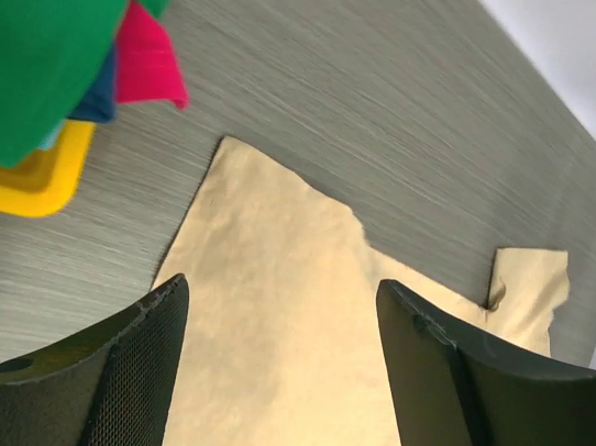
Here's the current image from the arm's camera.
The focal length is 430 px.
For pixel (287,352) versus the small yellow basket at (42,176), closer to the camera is the small yellow basket at (42,176).
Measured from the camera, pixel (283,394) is 382 mm away.
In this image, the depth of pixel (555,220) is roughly 612 mm.
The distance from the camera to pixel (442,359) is 88 mm.
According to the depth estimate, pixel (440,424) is 89 mm from the camera.
